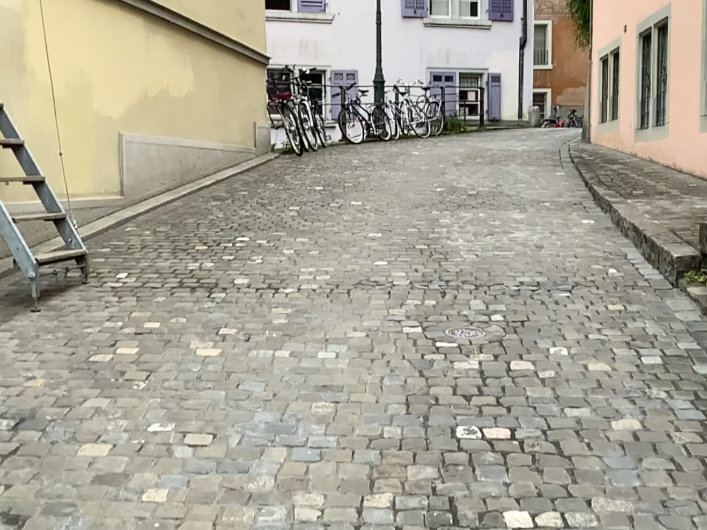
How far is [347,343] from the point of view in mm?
4306

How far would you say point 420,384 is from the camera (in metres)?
3.80

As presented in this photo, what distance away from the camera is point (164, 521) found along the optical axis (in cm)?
274

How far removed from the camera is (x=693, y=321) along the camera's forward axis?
15.3 ft

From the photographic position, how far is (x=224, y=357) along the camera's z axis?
4128mm

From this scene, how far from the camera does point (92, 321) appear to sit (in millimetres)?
4670

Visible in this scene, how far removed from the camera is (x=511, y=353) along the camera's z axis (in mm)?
4168

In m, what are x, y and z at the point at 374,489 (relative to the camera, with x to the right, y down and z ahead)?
(0.06, 0.68, 2.94)

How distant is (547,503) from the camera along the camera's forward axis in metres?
2.86

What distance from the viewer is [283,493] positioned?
2.91m
